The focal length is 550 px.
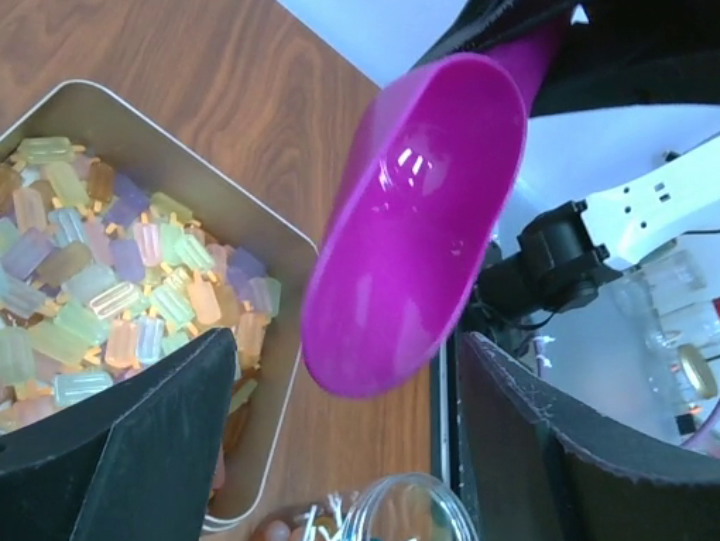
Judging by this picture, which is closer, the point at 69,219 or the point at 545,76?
the point at 545,76

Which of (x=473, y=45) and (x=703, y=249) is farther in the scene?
(x=703, y=249)

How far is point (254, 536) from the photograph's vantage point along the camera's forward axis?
316 millimetres

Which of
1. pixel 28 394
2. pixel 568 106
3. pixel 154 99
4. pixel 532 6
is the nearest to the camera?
pixel 532 6

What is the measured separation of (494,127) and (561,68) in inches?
1.57

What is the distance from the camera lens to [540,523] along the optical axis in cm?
7.8

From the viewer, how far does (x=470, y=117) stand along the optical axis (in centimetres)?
19.3

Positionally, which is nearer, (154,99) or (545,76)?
(545,76)

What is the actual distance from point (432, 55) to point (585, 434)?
0.576ft

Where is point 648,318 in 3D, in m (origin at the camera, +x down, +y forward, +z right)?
(0.083, 0.932, 0.498)

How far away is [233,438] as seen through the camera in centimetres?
31.8

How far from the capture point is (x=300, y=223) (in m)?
0.457

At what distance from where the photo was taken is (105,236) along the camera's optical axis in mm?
320

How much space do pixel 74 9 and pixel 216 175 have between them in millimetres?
182

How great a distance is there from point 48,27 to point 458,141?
32.2cm

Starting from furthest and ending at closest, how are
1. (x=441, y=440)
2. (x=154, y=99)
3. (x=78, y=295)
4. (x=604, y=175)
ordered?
1. (x=604, y=175)
2. (x=441, y=440)
3. (x=154, y=99)
4. (x=78, y=295)

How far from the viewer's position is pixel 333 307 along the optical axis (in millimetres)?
152

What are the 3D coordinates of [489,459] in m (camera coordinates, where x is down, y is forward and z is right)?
(0.037, 0.108, 0.025)

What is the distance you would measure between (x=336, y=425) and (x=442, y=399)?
0.129 metres

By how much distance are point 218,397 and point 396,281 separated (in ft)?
0.218

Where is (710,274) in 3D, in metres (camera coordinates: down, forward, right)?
(0.007, 0.887, 0.581)

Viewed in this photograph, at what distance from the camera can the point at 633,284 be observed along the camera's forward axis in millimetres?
939

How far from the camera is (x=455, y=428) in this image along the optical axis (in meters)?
0.480
